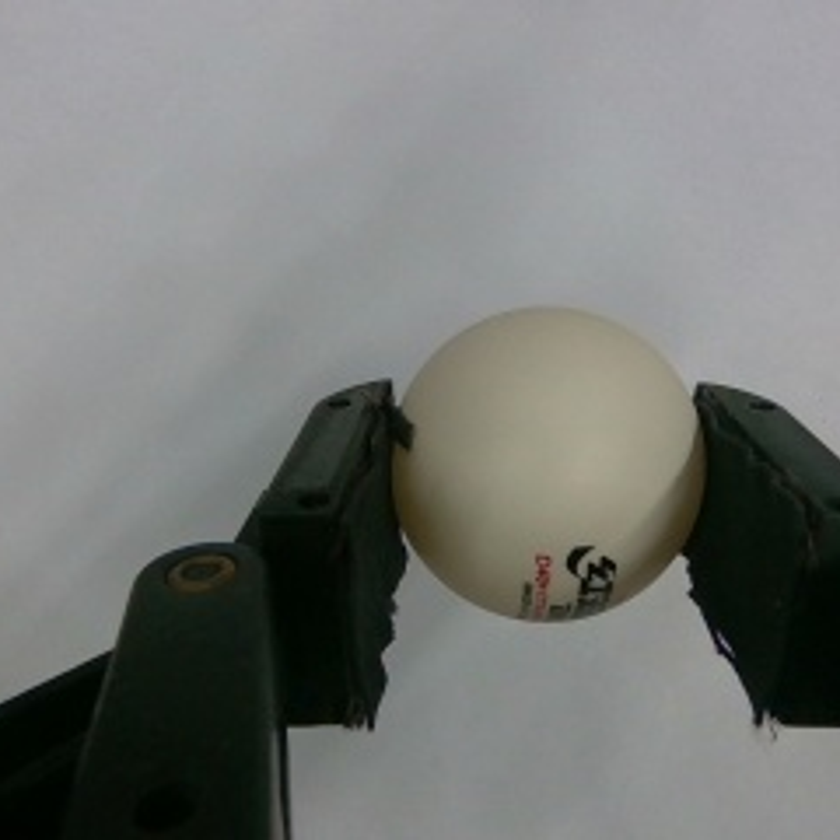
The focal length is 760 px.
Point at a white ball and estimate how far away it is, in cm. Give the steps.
Pixel: (547, 481)
Endpoints: (393, 465), (701, 465)
Span in the image = 701 − 393 = 308 px
Physical span ≈ 3.3 cm
Depth = focal length × physical span / span in the image = 760 × 3.3 / 308 = 8.1 cm
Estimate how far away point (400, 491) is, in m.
0.086
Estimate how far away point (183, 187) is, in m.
0.200
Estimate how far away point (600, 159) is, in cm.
19.9
